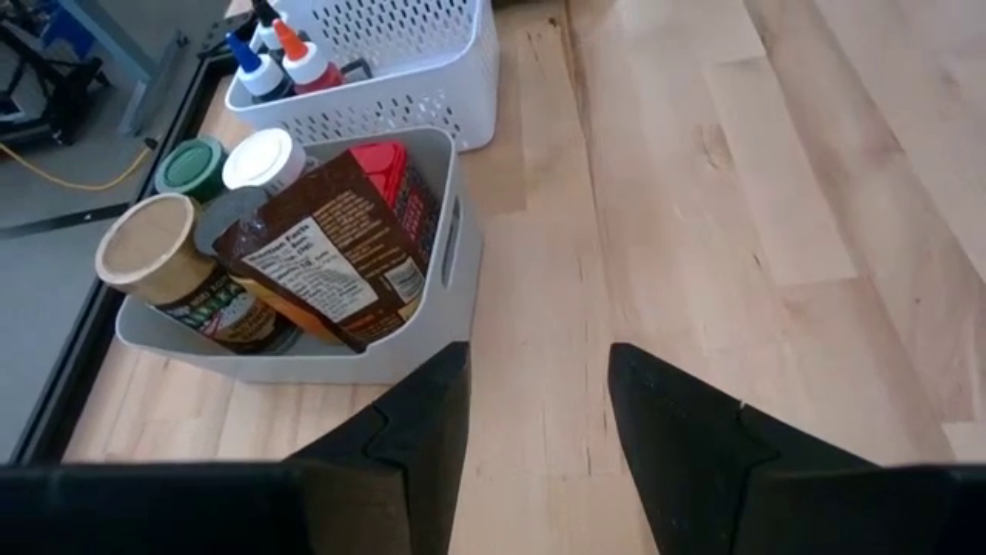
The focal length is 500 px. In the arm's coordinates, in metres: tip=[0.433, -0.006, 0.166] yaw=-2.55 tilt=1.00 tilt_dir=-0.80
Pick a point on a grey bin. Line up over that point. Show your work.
Grey bin: at (439, 270)
Going straight down, the gripper lands at: (612, 516)
Offset right in the image: about -0.065 m
Offset up in the image: about 0.105 m
Image right, in the arm's axes = (cos(yaw), sin(yaw)) = (cos(-2.55), sin(-2.55)) = (-0.830, -0.558)
Image up, in the arm's axes = (-sin(yaw), cos(yaw)) = (0.558, -0.830)
Move = offset right * image right + offset up * image up = -0.065 * (-0.830, -0.558) + 0.105 * (0.558, -0.830) = (0.113, -0.051) m
Goal = tip + move = (0.433, -0.006) + (0.113, -0.051) = (0.546, -0.057) m
Length of the move = sqrt(0.113^2 + (-0.051)^2) = 0.124 m
Already lined up (within 0.02 m)? 0.124 >= 0.02, so no
